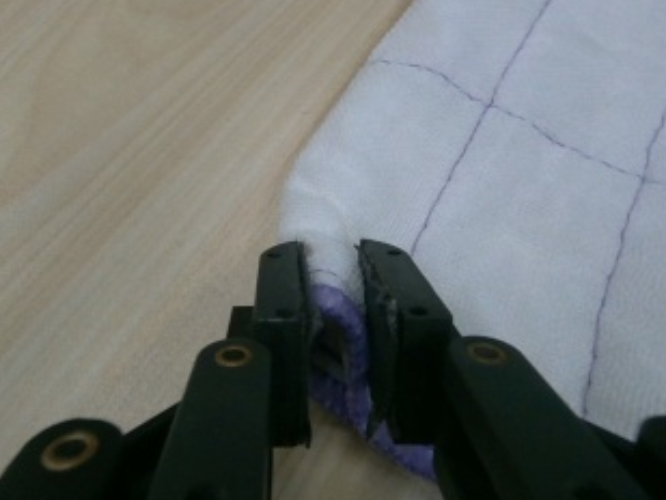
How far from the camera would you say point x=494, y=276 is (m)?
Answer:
0.106 meters.
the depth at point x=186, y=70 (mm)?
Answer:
137 millimeters.
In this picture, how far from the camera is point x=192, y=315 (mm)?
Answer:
110 millimeters.
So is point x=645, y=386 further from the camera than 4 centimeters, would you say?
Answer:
Yes.
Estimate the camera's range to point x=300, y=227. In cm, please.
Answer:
10.0 centimeters.
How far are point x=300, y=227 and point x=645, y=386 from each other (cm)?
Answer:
7.7 centimeters.
